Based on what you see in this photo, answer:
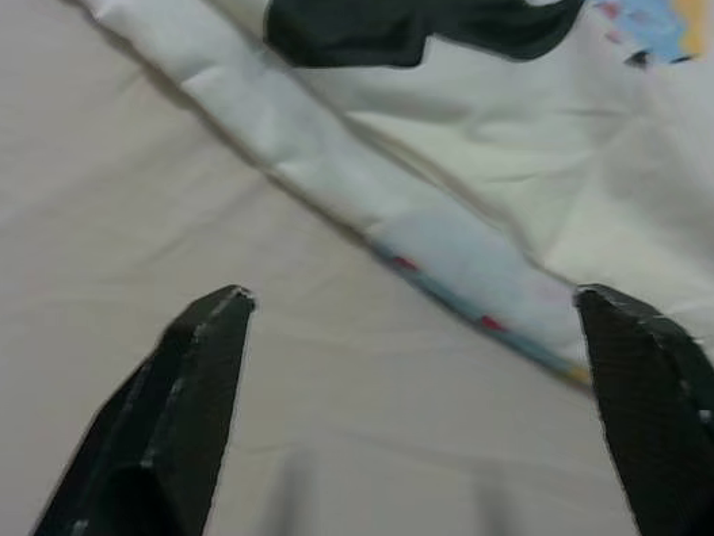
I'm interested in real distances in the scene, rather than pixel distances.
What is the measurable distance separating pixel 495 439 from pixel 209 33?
0.698ft

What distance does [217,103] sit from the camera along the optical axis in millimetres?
238

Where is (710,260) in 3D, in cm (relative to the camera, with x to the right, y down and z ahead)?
(15.4, -0.3, 23.2)

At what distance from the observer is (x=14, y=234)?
21.7 centimetres

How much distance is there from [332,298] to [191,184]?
78 millimetres

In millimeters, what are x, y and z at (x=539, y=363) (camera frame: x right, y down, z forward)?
(83, 43, 248)

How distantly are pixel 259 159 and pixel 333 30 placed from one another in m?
0.064

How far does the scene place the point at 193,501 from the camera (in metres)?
0.078

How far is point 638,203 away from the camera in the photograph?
0.234 metres

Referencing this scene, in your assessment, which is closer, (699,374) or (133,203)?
(699,374)

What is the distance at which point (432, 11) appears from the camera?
0.228 meters

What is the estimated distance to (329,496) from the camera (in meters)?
0.218

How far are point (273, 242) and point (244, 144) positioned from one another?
0.046m

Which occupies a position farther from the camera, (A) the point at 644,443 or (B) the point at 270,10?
(B) the point at 270,10

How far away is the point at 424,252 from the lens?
234 millimetres

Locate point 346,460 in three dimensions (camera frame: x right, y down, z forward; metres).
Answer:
(-0.004, 0.077, 0.222)

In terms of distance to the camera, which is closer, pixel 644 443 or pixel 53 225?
pixel 644 443

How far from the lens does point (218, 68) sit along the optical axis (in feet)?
0.770

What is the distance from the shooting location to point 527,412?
0.794 feet

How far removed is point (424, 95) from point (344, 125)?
36mm

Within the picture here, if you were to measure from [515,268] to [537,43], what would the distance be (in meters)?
0.105
